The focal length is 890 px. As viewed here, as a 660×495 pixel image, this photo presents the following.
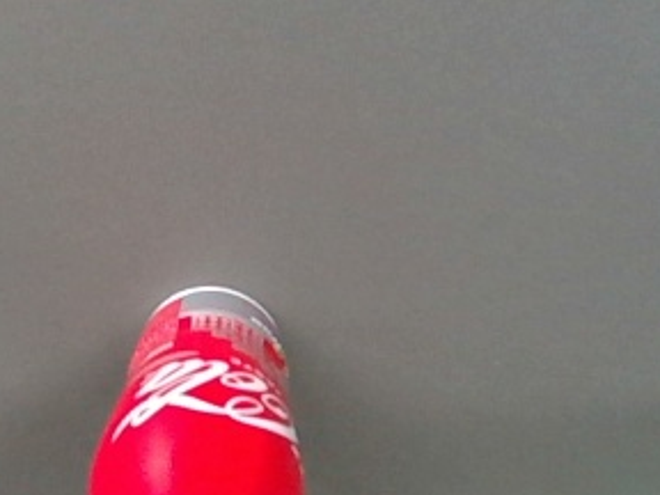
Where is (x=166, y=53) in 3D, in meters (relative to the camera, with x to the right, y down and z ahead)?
(-0.055, -0.064, 0.292)

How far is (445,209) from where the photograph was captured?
12.41 inches

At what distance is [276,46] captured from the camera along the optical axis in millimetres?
296

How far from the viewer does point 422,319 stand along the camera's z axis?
0.32 meters

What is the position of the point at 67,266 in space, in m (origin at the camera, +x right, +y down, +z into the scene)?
(-0.092, 0.007, 0.301)

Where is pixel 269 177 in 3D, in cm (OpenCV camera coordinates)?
(-2.2, -2.4, 30.5)

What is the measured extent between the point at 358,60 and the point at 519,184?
7.1cm

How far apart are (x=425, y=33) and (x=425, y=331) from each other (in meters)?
0.10

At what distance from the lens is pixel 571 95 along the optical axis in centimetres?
31.3

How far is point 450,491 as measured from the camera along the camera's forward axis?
338 millimetres

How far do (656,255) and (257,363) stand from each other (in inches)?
6.26

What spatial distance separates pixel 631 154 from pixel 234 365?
0.544ft

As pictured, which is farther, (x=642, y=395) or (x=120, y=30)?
(x=642, y=395)

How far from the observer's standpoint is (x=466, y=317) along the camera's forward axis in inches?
12.76

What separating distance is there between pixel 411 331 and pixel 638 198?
91mm

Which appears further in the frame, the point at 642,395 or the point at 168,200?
the point at 642,395

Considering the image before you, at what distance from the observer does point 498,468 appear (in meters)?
0.34

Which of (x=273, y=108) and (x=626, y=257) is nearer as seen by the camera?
(x=273, y=108)

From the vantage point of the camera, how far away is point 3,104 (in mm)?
288

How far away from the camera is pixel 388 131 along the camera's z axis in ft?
1.01

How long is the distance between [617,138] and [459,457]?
0.13 m
